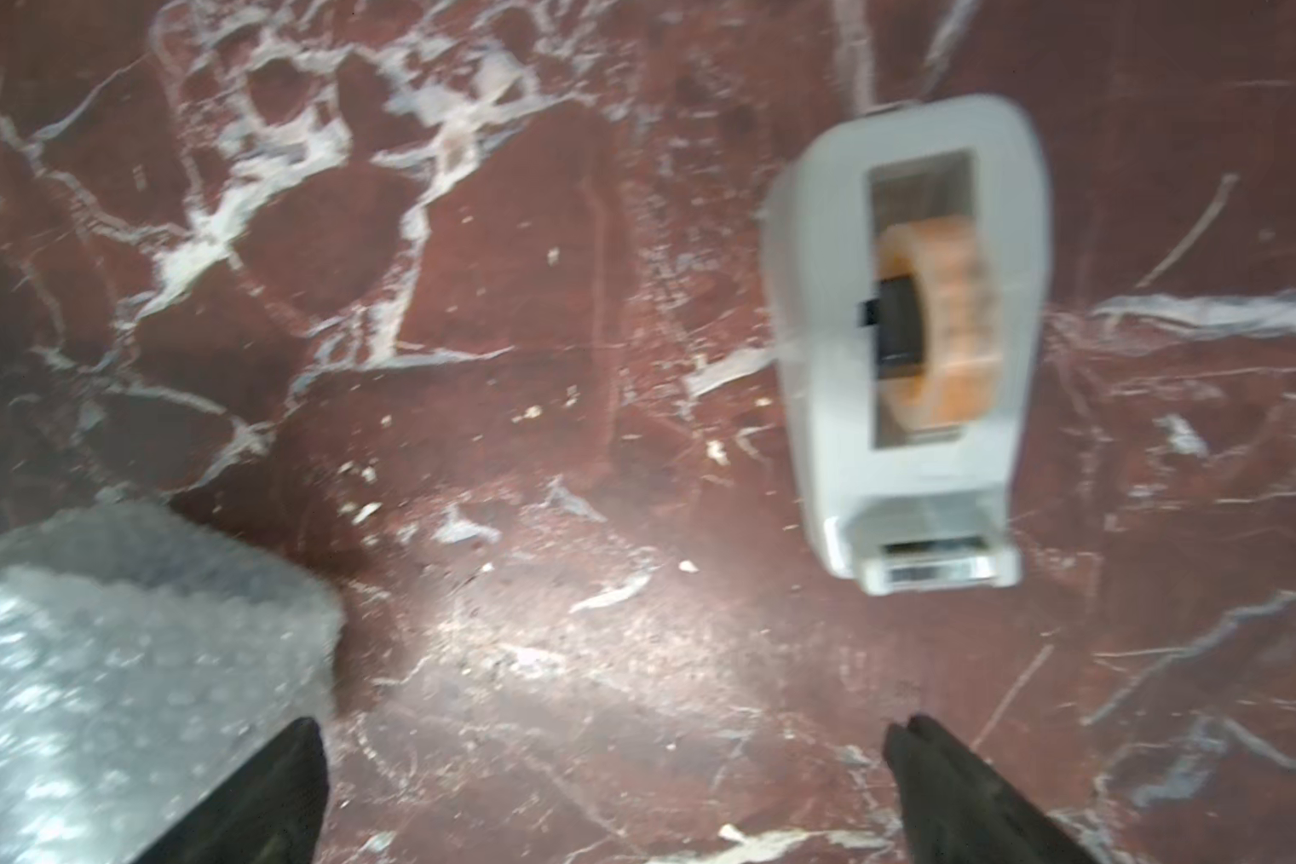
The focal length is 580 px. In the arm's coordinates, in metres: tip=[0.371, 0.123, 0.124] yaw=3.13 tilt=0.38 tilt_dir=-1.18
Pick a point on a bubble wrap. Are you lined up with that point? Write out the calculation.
Bubble wrap: at (112, 645)
Spot straight below the gripper: (659, 533)
Offset right in the image ~ -0.139 m
Offset up in the image ~ -0.014 m
Image right, in the arm's axes = (cos(yaw), sin(yaw)) = (cos(3.13), sin(3.13)) = (-1.000, 0.012)
Image up, in the arm's axes = (-sin(yaw), cos(yaw)) = (-0.012, -1.000)
Move = offset right * image right + offset up * image up = -0.139 * (-1.000, 0.012) + (-0.014) * (-0.012, -1.000) = (0.139, 0.012) m
Target = tip + move = (0.371, 0.123) + (0.139, 0.012) = (0.510, 0.135) m
Length of the move = sqrt(0.139**2 + 0.012**2) = 0.140 m
Lined up (within 0.02 m)? 0.140 >= 0.02, so no
